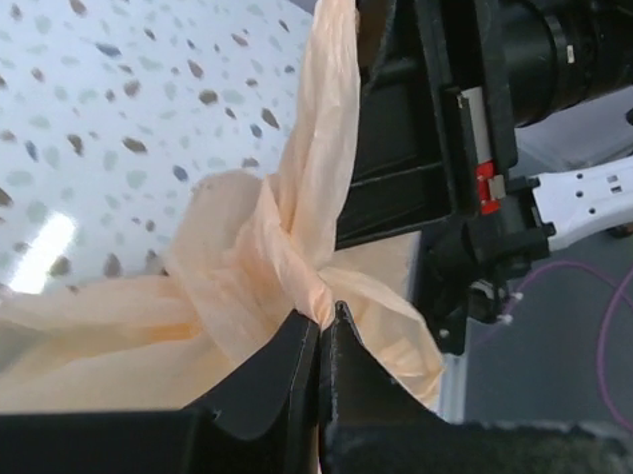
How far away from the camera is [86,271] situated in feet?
1.36

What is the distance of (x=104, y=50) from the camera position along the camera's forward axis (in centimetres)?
49.6

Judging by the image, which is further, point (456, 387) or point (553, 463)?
point (456, 387)

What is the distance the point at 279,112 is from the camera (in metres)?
0.57

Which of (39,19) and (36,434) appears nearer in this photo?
(36,434)

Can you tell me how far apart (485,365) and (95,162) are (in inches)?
17.46

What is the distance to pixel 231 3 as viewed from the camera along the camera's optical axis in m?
0.60

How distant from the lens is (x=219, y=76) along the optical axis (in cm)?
54.9

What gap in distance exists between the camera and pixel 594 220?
44.4 cm

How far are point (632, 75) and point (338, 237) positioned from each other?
159 mm

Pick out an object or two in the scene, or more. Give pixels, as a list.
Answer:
- twisted knot (266, 246)

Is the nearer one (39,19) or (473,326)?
(39,19)

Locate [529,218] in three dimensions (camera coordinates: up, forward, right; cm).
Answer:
(1.7, 46.1, 19.4)

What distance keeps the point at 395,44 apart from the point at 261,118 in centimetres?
38.1

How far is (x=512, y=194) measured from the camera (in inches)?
18.41

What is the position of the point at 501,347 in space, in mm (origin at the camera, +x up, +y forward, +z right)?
(-128, 591, 214)

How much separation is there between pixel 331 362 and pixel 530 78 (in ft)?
0.53

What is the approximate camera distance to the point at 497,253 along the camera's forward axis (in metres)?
0.47
